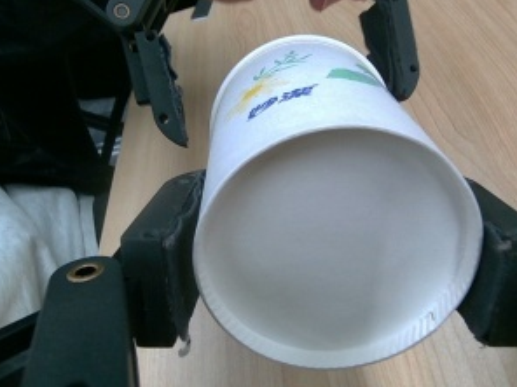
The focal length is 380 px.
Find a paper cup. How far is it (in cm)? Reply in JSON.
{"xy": [339, 239], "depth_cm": 7.0}
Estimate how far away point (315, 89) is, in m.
0.07
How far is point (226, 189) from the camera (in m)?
0.07
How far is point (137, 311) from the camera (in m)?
0.07
